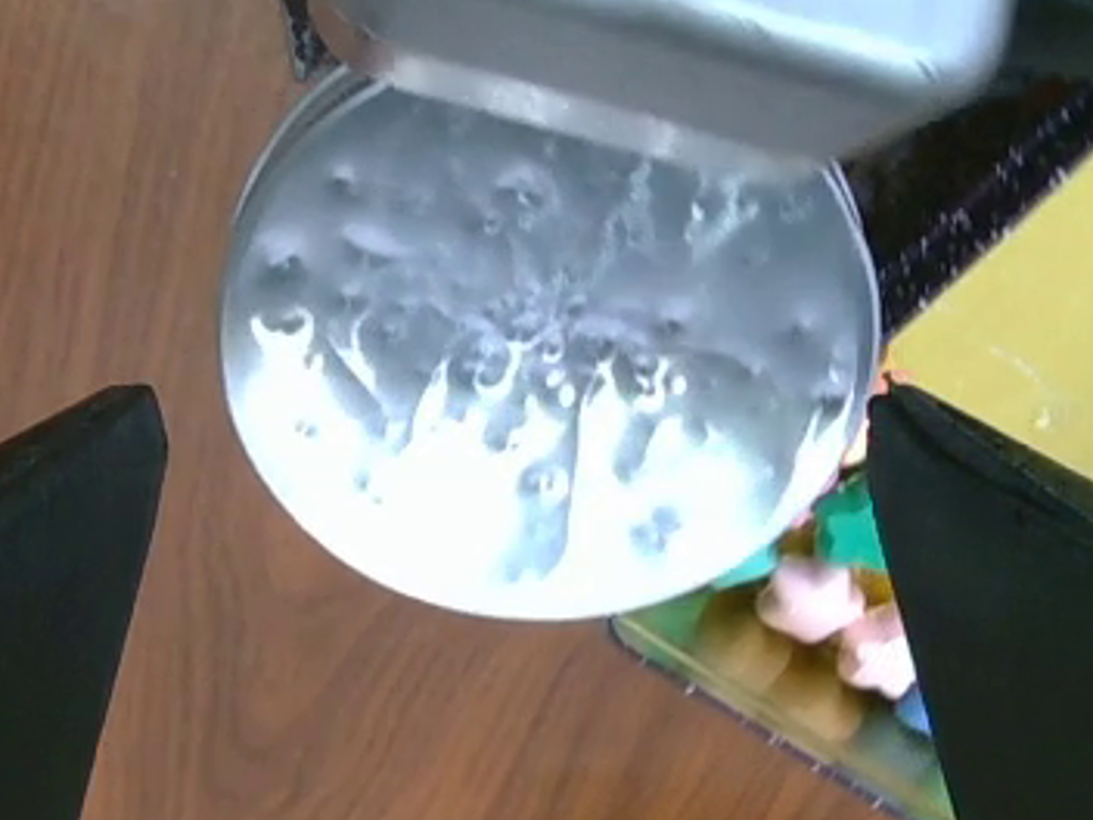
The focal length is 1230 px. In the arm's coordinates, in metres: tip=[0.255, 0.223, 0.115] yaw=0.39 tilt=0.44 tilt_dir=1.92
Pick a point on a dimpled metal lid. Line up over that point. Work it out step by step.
Dimpled metal lid: pixel (544, 377)
Where the gripper would land: (506, 379)
Gap right in the image ≈ 0.005 m
Gap up in the image ≈ 0.000 m
Image right, in the arm's axes = (cos(yaw), sin(yaw)) = (cos(0.39), sin(0.39)) = (0.925, 0.380)
Image up, in the arm's axes = (-sin(yaw), cos(yaw)) = (-0.380, 0.925)
Move = gap right × image right + gap up × image up = 0.005 × (0.925, 0.380) + 0.000 × (-0.380, 0.925) = (0.005, 0.002) m
Goal = tip + move = (0.255, 0.223) + (0.005, 0.002) = (0.260, 0.225) m
Length of the move = √(0.005² + 0.002²) = 0.005 m
Lined up already (within 0.02 m)? 0.005 < 0.02, so yes
